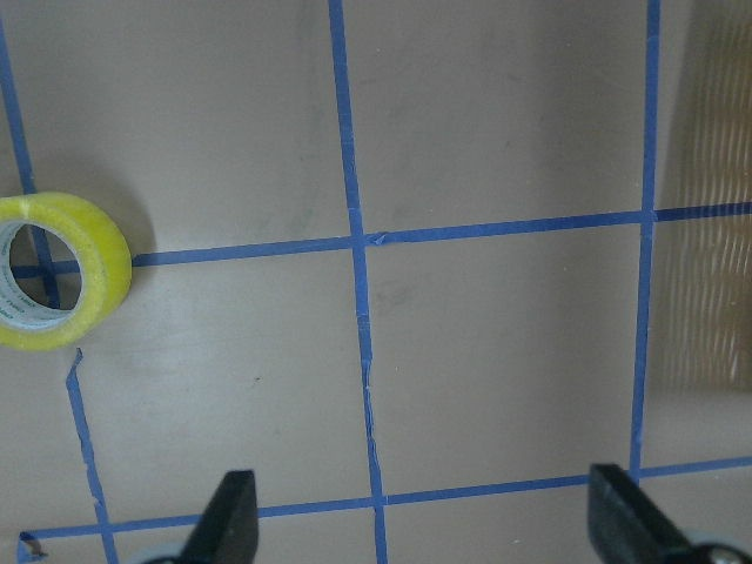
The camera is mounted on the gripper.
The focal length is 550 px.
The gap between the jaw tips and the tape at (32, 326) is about 0.36m.
